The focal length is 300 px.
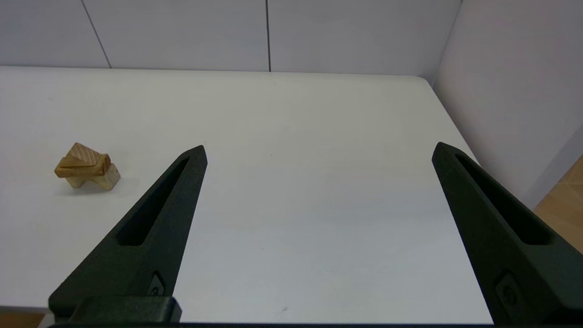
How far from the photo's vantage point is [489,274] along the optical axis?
8.4 cm

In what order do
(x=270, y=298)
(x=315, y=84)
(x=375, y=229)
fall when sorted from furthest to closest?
(x=315, y=84) > (x=375, y=229) > (x=270, y=298)

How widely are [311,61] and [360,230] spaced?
0.41 metres

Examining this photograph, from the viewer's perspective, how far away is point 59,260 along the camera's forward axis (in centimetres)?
31.7

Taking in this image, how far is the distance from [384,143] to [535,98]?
19.2 cm

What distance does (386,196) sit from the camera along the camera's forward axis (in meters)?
0.38

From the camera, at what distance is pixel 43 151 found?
45.8 cm

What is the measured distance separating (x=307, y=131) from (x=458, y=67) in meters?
0.32

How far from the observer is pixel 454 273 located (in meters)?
0.30

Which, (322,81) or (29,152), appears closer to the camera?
(29,152)

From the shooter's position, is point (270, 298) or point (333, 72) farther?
point (333, 72)

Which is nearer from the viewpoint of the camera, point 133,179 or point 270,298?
point 270,298

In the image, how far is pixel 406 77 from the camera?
0.62 meters

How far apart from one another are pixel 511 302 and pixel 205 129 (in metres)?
0.47

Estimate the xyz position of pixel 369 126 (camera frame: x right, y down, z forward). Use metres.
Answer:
(0.129, -0.064, 0.493)

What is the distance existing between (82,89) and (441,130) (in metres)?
0.70

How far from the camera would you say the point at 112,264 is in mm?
70

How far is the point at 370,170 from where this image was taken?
416 mm

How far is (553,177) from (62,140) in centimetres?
70.2

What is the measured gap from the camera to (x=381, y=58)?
0.61m

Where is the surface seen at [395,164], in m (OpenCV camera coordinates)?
(0.148, -0.001, 0.424)

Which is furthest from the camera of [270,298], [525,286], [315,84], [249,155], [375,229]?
[315,84]

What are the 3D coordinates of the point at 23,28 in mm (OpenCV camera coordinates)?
(-568, -288, 623)
